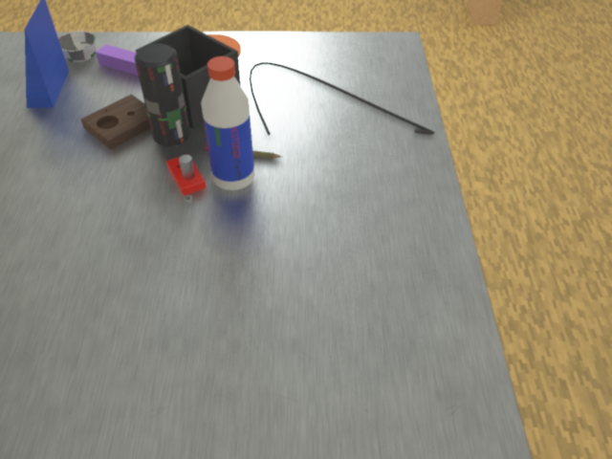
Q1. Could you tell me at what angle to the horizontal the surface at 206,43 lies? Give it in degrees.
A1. 89

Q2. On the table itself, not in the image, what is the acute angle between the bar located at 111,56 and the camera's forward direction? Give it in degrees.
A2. 66

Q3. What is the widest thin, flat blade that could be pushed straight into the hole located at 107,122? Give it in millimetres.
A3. 31

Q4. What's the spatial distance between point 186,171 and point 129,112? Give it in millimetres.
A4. 175

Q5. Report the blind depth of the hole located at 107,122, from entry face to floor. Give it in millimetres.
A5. 11

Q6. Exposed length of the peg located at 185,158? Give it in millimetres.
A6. 29

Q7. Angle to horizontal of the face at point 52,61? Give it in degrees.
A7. 90

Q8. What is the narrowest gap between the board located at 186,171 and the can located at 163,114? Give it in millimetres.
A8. 34

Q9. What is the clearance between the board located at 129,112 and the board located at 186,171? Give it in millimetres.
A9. 86

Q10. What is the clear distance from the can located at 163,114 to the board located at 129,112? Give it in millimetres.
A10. 10

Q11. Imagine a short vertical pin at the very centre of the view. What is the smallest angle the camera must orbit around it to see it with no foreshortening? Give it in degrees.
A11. 48

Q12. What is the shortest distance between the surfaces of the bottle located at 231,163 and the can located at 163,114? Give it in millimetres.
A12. 70

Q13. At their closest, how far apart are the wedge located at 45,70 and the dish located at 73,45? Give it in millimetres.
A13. 20

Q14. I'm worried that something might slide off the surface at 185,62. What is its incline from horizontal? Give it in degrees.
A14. 90

